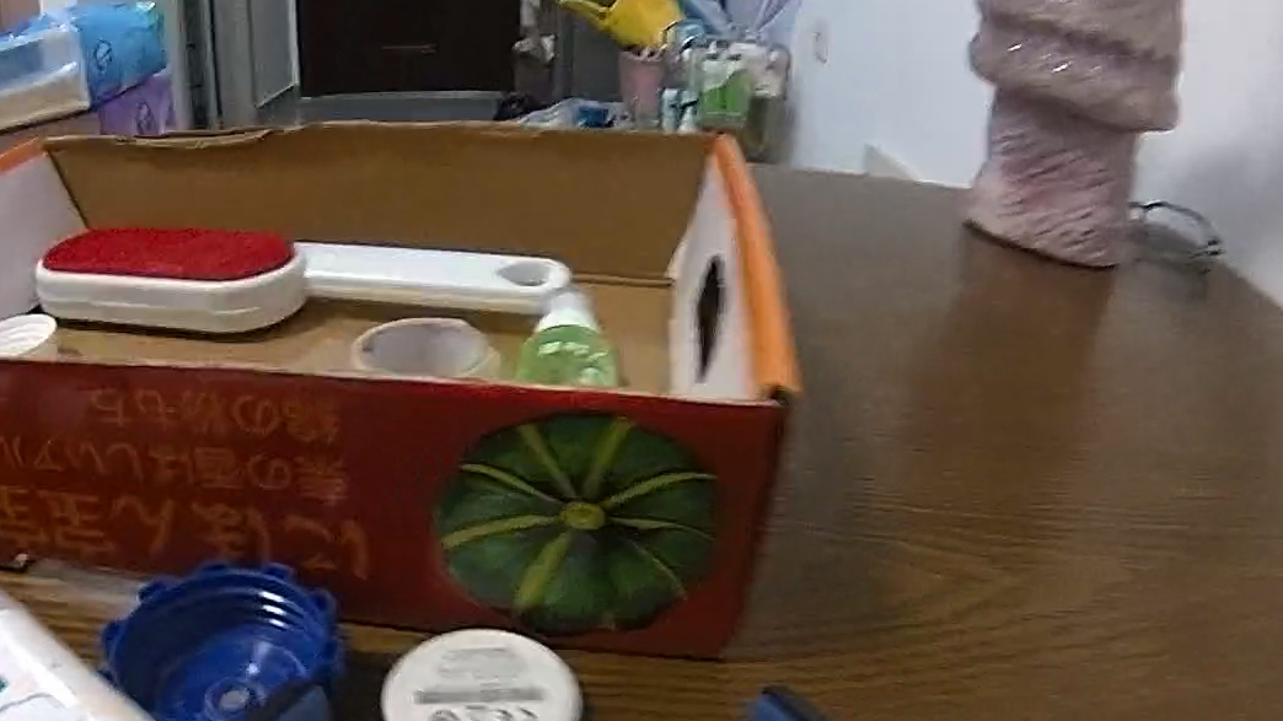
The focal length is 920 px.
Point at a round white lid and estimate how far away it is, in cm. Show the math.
Location: (481, 711)
Edges: (382, 709), (580, 709)
Apparent size = 580 - 382 = 198 px
Real size ≈ 4.1 cm
Distance from the camera = focal length * real size / apparent size = 920 * 4.1 / 198 = 19.1 cm
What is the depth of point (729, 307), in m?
0.247
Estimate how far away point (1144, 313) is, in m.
0.414
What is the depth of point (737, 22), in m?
2.393
